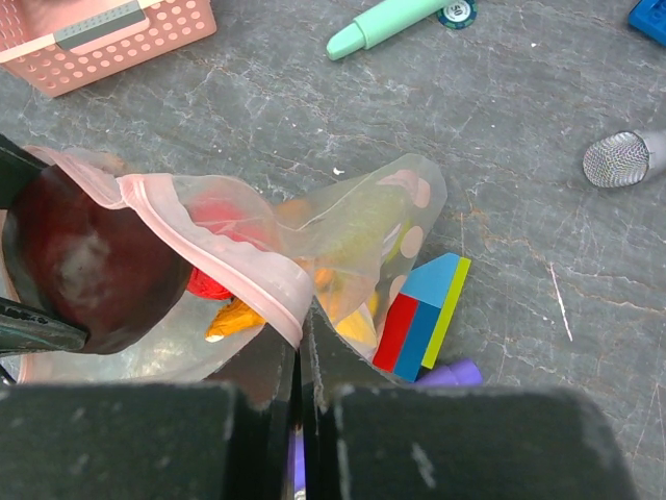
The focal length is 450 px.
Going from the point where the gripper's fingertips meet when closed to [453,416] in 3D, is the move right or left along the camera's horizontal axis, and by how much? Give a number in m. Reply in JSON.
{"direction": "right", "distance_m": 0.020}

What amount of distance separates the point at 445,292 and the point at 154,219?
0.962 ft

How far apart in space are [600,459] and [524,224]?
0.420 m

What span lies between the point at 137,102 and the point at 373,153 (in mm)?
247

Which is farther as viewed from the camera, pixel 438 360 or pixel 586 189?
pixel 586 189

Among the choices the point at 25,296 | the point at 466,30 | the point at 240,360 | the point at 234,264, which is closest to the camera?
the point at 240,360

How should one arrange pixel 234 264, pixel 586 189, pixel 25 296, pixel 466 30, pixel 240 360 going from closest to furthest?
pixel 240 360 → pixel 234 264 → pixel 25 296 → pixel 586 189 → pixel 466 30

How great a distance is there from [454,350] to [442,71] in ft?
0.882

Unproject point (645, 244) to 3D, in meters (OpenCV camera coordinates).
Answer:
(0.277, -0.005, 0.415)

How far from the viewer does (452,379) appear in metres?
0.370

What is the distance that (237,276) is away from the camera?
0.114m

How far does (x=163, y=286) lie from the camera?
0.598 ft

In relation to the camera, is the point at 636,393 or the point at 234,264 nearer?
the point at 234,264

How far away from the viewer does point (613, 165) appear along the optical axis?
1.281ft

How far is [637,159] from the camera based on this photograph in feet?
1.260

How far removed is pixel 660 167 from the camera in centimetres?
38.9

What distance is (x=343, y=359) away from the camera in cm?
9.2

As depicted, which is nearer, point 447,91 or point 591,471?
point 591,471

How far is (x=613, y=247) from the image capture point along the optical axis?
16.34 inches

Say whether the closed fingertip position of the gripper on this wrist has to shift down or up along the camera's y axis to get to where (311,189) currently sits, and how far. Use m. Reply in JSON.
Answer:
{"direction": "up", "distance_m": 0.075}

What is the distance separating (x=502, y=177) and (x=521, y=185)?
1.9 cm

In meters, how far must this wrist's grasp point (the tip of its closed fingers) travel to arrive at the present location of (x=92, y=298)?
0.083

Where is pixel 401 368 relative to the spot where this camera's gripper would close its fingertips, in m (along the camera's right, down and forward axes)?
(0.066, 0.078, 0.217)

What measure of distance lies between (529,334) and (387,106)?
0.813 ft

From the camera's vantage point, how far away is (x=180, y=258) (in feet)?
0.603

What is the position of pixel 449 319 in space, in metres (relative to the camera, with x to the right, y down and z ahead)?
(0.093, 0.056, 0.371)

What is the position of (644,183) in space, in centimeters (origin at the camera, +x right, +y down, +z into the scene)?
(28.3, -6.0, 42.6)
